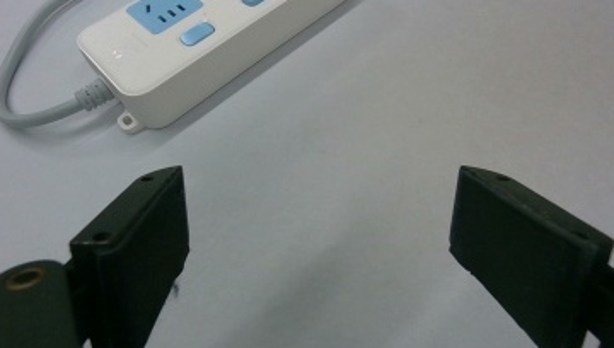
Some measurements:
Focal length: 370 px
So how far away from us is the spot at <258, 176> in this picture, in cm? 18.1 centimetres
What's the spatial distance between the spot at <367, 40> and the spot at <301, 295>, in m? 0.156 metres
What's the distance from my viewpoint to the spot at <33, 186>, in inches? 7.2 inches
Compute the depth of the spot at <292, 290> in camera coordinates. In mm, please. 153 millimetres
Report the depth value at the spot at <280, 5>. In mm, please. 200 millimetres
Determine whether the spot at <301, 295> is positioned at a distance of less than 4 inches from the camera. no
